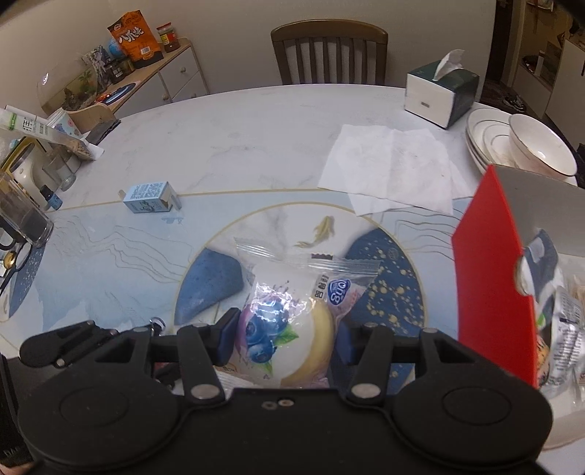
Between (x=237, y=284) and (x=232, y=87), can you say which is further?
(x=232, y=87)

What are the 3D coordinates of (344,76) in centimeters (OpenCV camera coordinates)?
(24.0, -72.0, 94.8)

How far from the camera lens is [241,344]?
0.119 m

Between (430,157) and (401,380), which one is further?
(430,157)

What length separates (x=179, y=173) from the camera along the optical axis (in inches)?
14.99

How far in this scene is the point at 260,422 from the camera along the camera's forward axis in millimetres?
49

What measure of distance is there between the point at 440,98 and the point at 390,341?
403mm

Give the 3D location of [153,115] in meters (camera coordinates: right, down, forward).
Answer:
(-0.309, -0.312, 0.525)

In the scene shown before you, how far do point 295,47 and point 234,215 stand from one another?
959 mm

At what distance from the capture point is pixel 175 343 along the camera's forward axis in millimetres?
84

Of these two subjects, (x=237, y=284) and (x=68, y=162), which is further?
(x=68, y=162)

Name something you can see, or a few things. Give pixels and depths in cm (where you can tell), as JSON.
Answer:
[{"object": "clear-wrapped blueberry bun", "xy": [289, 322]}, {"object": "glass", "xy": [22, 219]}, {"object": "red box", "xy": [490, 278], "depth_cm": 16.2}]

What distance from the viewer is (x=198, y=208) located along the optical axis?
0.333 m

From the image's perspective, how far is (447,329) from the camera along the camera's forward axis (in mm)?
210

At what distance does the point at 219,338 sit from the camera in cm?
9.9

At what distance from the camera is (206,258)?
29.0cm

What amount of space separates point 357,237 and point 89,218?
0.422 metres

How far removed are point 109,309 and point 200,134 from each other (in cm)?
32.1
